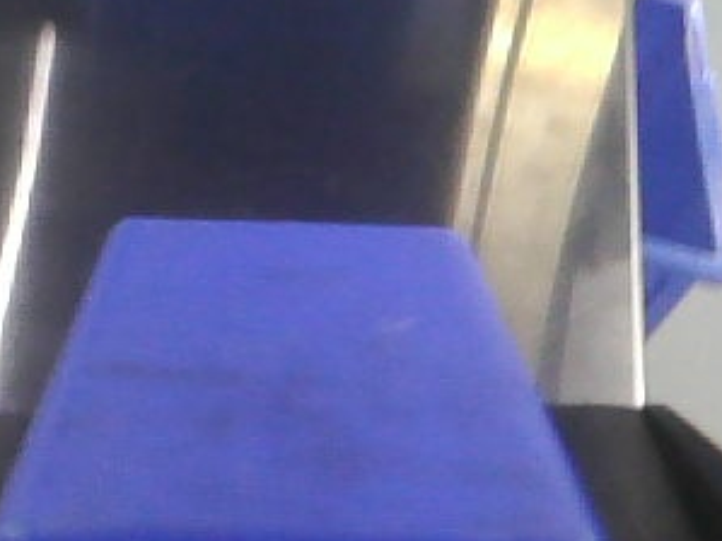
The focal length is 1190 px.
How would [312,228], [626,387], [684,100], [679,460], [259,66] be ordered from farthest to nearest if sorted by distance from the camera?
[684,100]
[259,66]
[626,387]
[312,228]
[679,460]

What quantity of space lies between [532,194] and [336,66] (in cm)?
8.6

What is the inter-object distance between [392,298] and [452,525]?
0.111ft

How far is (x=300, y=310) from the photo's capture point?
0.106 meters

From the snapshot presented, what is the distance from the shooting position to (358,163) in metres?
0.392

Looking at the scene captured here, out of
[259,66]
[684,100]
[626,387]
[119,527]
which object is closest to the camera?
[119,527]

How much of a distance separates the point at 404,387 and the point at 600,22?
1.248ft

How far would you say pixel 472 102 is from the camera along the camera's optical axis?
415 mm

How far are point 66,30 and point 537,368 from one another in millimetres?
206

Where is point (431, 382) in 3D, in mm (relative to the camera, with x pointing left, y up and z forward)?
(-5, -9, 94)

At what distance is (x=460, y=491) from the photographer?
80mm

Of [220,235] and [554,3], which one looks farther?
[554,3]

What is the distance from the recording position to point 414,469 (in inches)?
3.26

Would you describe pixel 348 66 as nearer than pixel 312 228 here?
No

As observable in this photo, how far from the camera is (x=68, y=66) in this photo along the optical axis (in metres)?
0.409

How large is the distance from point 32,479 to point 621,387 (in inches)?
11.00

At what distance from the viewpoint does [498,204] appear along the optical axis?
1.265 ft

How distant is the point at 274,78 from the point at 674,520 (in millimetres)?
337

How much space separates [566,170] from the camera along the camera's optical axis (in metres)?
0.398

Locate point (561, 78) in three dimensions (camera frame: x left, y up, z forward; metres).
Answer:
(-0.071, 0.068, 0.428)

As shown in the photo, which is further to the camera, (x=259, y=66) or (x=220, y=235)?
(x=259, y=66)

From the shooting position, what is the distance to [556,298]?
1.194 ft

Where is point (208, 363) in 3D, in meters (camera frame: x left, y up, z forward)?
(0.012, -0.007, 0.097)
